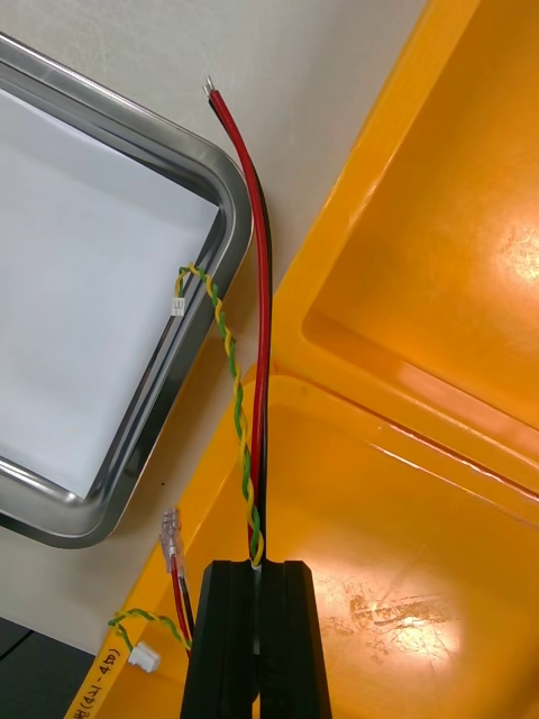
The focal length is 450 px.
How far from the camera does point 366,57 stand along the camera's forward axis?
223 millimetres

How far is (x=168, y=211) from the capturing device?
0.804 ft

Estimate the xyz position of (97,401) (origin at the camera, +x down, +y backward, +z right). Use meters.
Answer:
(0.027, -0.280, -0.103)

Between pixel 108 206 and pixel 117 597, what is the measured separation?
0.900 feet

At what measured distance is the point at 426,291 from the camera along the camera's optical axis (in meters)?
0.254

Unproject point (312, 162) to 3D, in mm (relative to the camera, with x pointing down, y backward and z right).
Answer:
(-106, -238, 28)

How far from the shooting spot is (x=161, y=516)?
0.998 ft

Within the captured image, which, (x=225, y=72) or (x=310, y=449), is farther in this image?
(x=310, y=449)

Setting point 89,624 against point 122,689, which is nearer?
point 122,689

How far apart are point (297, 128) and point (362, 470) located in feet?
0.676

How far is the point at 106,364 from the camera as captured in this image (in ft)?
0.895

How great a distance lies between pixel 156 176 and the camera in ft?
0.788

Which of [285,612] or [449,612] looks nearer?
[285,612]

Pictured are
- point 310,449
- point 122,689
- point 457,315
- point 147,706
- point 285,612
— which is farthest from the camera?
point 147,706

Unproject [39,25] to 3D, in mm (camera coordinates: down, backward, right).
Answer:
(-171, -225, -113)

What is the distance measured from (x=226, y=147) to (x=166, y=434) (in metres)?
0.175

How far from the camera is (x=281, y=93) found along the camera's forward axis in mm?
229

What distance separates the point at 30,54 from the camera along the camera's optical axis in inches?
7.97

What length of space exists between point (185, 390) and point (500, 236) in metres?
0.202

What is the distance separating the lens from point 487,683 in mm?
333

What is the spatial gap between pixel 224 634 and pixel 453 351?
0.224m

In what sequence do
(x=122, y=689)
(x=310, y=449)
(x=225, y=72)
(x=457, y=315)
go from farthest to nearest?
(x=122, y=689) > (x=310, y=449) > (x=457, y=315) > (x=225, y=72)

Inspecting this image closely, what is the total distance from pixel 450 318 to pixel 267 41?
7.02 inches
